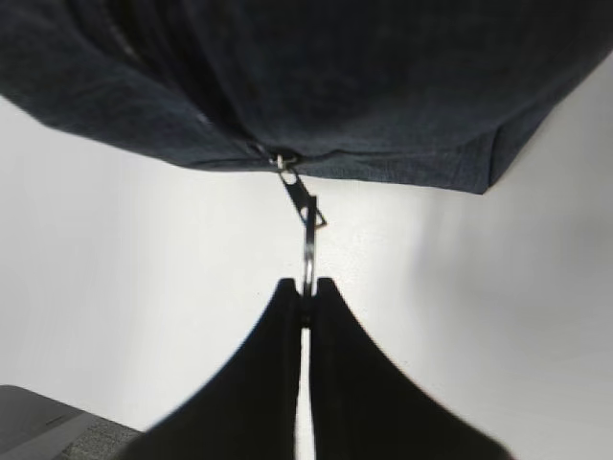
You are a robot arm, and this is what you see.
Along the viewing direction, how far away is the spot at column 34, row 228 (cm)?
26.4 centimetres.
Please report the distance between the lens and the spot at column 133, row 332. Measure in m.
0.247 metres.
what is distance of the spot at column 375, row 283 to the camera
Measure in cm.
20.2 centimetres.
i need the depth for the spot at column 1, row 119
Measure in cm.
26.7 centimetres.
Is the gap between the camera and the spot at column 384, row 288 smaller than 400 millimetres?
Yes.
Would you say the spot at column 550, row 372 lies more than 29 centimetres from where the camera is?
No.
